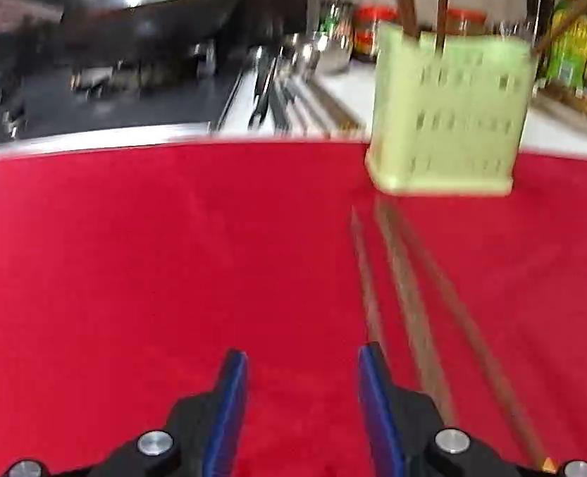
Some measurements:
- Is the point at [352, 273] nearer to the camera than the point at [84, 173], or the other way round?
= point at [352, 273]
- I want to know how far the point at [538, 410] is from the camera. Answer in centimetres. Digits only.
= 19.7
- Which is the more faraway one, the point at [35, 351] or the point at [356, 235]?
= point at [356, 235]
- In this picture, how far from the camera is the point at [208, 378]? Answer in centimetres. Digits only.
= 22.2
- Guess how far the point at [49, 353] is from the lens. Answer in centimetres. Digits only.
= 22.9
